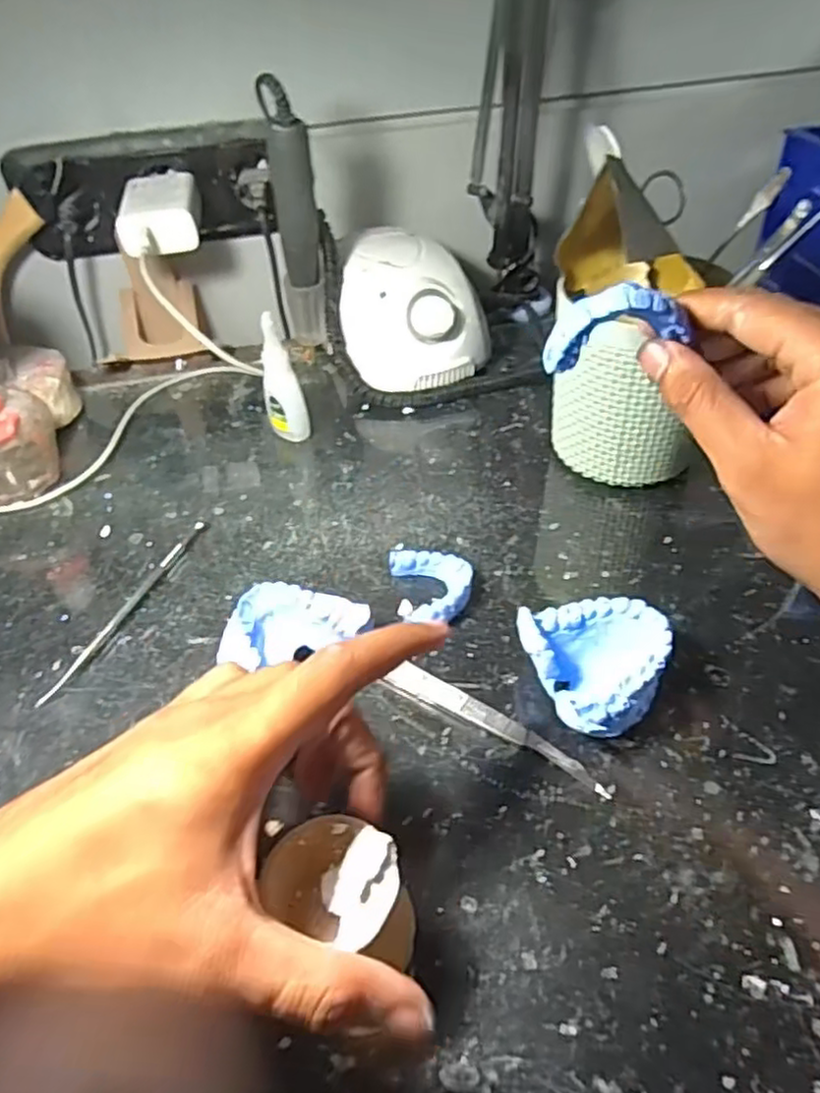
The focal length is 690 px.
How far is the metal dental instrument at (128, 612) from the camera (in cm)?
37.7
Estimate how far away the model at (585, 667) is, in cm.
31.3
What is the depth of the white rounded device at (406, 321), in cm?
52.8
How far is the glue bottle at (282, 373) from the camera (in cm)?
45.9
